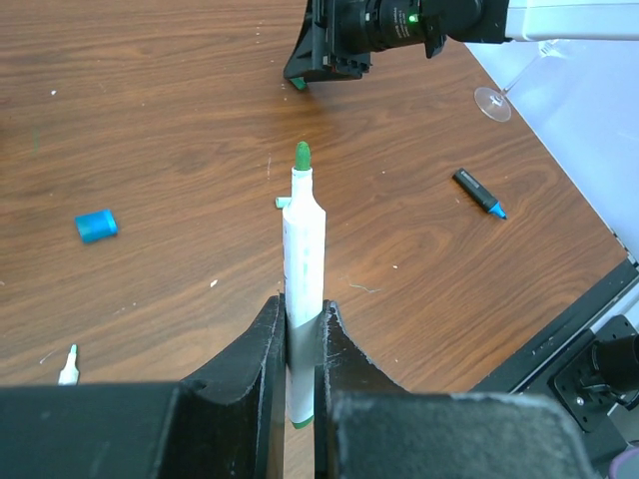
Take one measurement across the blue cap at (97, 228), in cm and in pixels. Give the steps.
Actual size ≈ 2.7 cm
Edges: (93, 211), (100, 239)
Apparent size = sqrt((100 - 93)^2 + (239 - 211)^2) = 29 px
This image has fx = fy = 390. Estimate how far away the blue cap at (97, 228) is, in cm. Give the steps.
Distance from the camera = focal length * actual size / apparent size = 390 * 2.7 / 29 = 36.3 cm
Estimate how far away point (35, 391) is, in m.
0.034
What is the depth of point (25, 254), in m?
0.338
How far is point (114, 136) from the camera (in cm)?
41.6
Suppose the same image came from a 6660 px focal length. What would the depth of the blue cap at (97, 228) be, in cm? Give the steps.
Distance from the camera = focal length * actual size / apparent size = 6660 * 2.7 / 29 = 620.1 cm
